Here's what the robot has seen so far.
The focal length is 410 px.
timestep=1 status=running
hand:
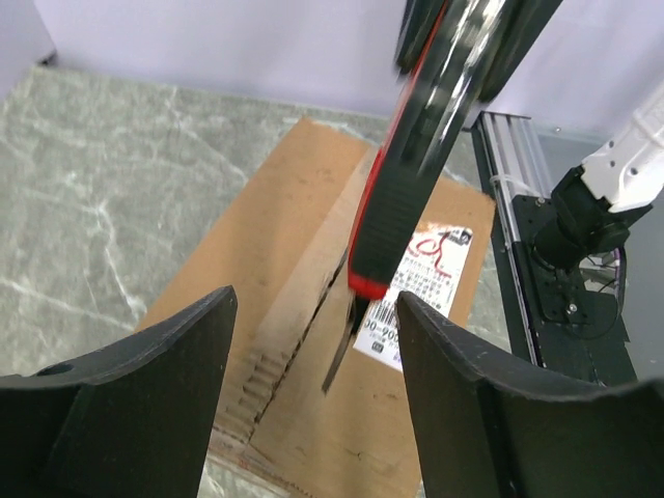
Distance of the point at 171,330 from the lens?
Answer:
102mm
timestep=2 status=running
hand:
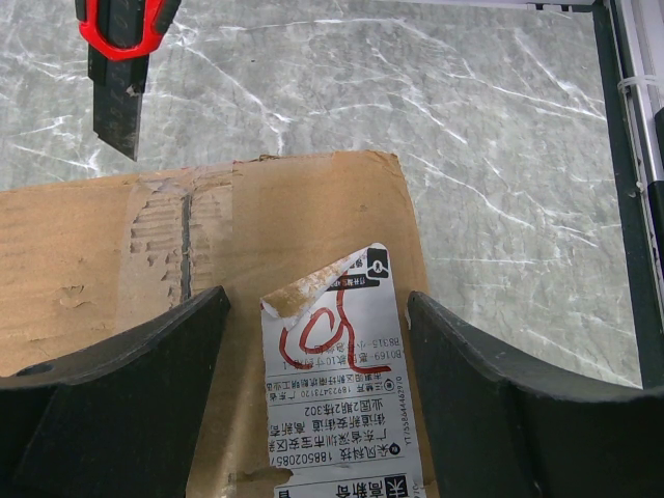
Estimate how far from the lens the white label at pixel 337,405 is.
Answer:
139mm
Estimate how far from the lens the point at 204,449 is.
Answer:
134mm
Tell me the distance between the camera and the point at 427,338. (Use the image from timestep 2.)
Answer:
118mm
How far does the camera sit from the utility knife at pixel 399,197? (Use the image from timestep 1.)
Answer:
114mm
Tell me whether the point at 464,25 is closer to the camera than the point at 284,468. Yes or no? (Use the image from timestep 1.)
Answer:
yes
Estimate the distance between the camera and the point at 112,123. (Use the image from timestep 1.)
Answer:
575mm
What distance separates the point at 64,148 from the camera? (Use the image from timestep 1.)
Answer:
540mm
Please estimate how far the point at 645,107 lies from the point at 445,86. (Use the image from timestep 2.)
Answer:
199mm
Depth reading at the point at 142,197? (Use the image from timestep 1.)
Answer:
516mm
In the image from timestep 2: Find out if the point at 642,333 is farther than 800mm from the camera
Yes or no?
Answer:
no
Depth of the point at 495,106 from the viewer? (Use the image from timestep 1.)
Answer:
705mm
